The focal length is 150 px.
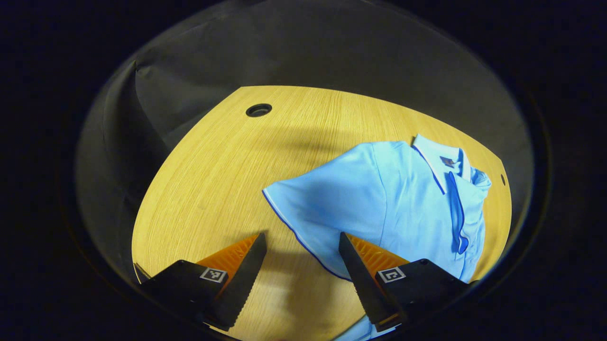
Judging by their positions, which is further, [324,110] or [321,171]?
[324,110]

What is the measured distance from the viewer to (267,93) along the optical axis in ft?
1.114

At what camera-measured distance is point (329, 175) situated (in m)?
0.194

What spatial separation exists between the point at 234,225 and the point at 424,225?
24.6 centimetres

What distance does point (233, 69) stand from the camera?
11.27 inches

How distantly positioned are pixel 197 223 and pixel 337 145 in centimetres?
24.6

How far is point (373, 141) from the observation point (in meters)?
0.236

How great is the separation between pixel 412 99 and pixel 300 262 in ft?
1.524

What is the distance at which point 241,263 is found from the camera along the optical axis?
86 millimetres

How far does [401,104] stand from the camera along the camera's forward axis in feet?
1.021

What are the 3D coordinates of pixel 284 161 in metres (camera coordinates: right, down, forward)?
(-0.027, -0.020, 0.214)

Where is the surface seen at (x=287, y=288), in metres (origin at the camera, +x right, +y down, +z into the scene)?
(-0.017, 0.143, 0.120)

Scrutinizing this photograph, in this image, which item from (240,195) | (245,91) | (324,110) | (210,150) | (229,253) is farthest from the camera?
(245,91)

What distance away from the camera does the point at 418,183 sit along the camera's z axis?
182mm

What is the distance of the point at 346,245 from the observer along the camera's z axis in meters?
0.126

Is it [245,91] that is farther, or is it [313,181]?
[245,91]

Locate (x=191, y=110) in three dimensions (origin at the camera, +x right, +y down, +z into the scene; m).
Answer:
(-0.324, -0.209, 0.315)

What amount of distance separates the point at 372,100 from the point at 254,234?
412mm

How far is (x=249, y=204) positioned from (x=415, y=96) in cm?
45.8

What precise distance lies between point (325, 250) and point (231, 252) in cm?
9.5

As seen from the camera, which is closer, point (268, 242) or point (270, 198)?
point (268, 242)

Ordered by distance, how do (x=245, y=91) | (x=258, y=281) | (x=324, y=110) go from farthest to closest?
(x=245, y=91)
(x=324, y=110)
(x=258, y=281)

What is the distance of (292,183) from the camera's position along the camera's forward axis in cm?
18.8
